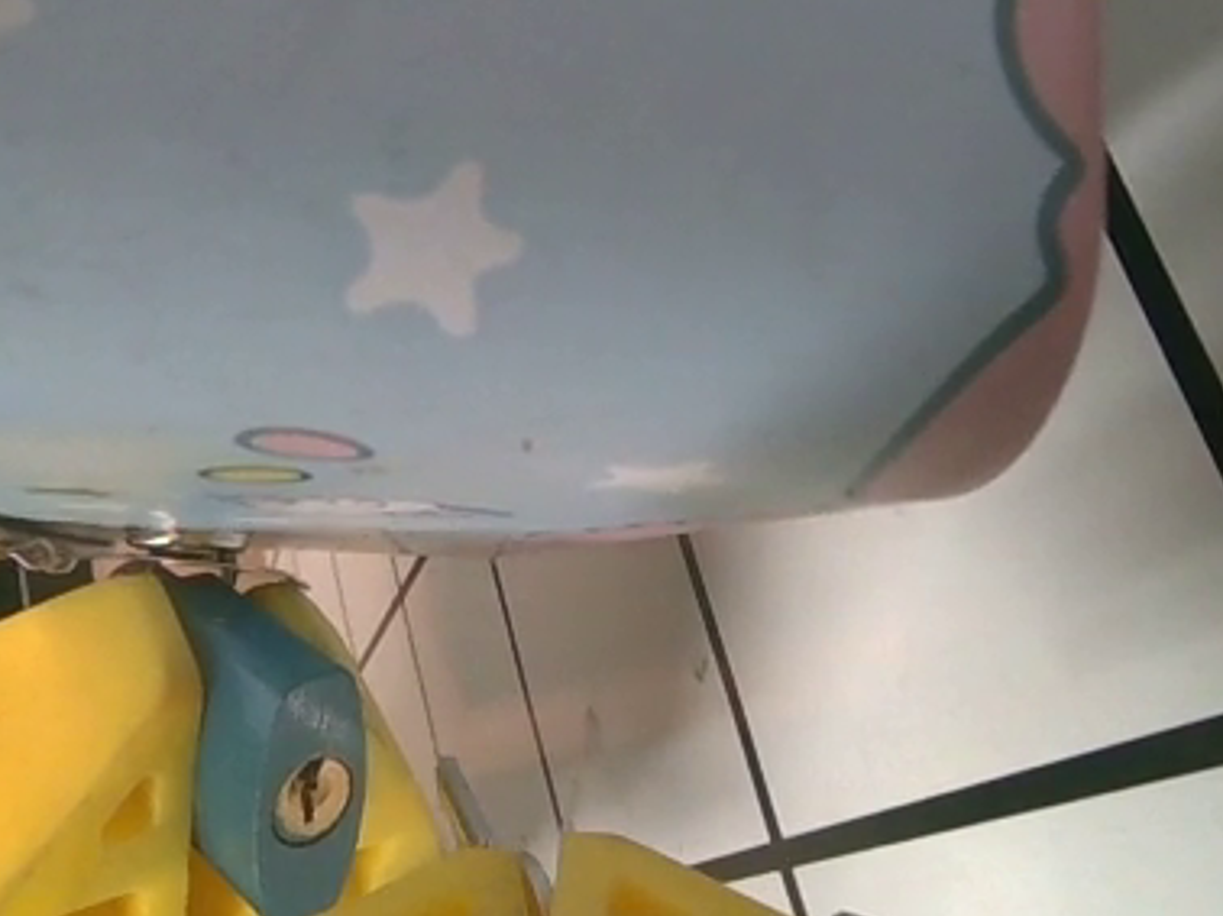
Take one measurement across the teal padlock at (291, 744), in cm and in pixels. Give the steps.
Actual size ≈ 1.5 cm
Edge pixels: (199, 755), (363, 736)
Size in the image = √((363 - 199)² + (755 - 736)²) = 165 px
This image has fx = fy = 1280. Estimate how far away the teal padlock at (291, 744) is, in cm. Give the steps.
Depth = focal length × actual size / size in the image = 1280 × 1.5 / 165 = 11.6 cm
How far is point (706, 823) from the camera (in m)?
0.205
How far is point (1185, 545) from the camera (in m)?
0.106
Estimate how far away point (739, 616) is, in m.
0.184
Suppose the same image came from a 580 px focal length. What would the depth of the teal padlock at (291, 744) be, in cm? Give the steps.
Depth = focal length × actual size / size in the image = 580 × 1.5 / 165 = 5.3 cm
